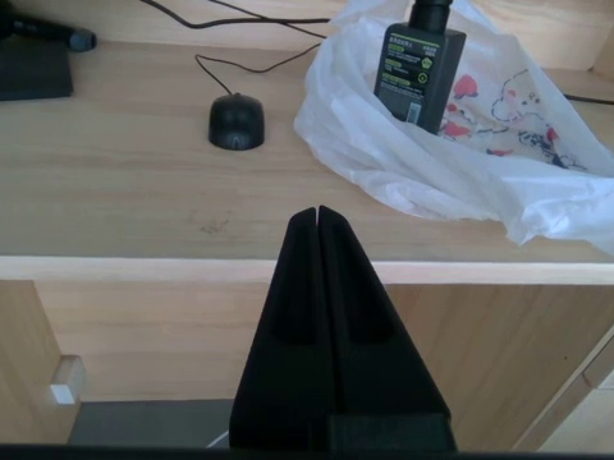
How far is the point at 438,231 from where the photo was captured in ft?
0.921

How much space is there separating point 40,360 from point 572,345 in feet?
2.935

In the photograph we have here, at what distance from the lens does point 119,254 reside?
0.232 meters

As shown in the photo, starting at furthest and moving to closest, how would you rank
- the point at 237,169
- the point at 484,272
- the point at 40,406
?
1. the point at 40,406
2. the point at 237,169
3. the point at 484,272

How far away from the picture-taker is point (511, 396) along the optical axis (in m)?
0.450

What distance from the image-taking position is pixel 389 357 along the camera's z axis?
0.071 metres

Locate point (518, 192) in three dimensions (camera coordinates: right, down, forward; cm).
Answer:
(11.3, -2.0, 22.9)

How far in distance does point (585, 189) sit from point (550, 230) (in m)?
0.028

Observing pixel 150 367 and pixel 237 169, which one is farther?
pixel 150 367

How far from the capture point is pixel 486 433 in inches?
19.50

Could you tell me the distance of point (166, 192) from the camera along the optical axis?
0.287 metres

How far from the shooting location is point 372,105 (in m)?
0.301

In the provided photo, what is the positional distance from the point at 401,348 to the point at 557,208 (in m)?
0.201

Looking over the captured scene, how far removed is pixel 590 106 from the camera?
559mm

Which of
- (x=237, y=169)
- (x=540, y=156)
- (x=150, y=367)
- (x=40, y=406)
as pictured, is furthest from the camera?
(x=150, y=367)

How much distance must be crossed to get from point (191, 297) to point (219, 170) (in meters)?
0.590

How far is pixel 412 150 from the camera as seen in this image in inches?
11.10

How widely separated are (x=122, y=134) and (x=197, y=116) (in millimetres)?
76

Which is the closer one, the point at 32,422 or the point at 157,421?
the point at 32,422

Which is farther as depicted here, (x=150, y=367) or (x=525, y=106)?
(x=150, y=367)

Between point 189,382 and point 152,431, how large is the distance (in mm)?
138

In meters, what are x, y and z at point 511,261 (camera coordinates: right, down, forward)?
(0.125, 0.020, 0.263)

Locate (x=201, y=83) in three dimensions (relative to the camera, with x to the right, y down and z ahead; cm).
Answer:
(-12.1, -16.4, 46.0)
